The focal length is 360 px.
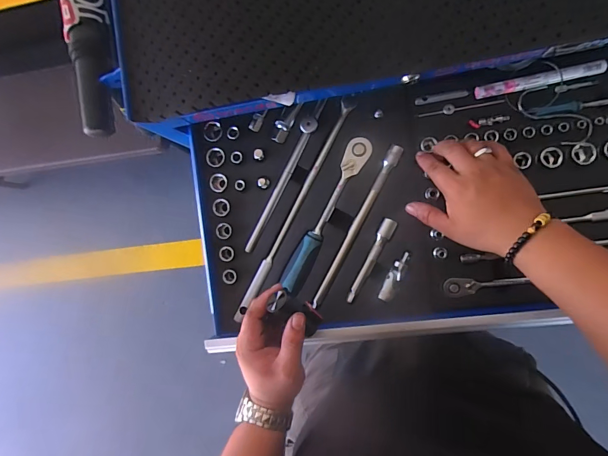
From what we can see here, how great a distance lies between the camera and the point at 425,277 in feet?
1.498

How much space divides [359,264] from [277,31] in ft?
0.970

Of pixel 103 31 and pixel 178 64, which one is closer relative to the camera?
pixel 178 64

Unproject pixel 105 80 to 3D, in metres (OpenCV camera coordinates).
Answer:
(-0.271, -0.202, 0.498)

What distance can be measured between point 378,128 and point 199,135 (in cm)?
24.2

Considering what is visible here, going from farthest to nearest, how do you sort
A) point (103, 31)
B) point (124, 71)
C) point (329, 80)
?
point (103, 31), point (124, 71), point (329, 80)

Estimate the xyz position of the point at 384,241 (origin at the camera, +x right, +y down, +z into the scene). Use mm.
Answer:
(106, 17, 470)

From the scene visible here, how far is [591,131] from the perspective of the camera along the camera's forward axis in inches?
16.55

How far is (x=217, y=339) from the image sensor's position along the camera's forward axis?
488mm

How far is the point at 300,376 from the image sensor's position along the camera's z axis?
1.286 feet

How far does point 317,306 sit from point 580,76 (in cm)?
42.3

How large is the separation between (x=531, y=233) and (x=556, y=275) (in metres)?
0.044

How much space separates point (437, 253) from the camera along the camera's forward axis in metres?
0.452

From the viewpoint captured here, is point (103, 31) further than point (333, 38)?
Yes

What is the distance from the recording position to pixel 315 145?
0.484 m

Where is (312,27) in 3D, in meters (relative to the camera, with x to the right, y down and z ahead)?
(0.010, -0.223, 0.402)

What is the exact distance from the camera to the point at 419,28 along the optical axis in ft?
1.246

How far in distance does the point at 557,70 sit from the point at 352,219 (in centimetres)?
29.0

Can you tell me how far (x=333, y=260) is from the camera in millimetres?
480

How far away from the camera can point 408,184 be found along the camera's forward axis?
1.522ft

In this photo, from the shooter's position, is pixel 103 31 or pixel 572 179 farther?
pixel 103 31

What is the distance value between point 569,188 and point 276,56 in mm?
373

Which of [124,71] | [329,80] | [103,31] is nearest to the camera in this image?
[329,80]
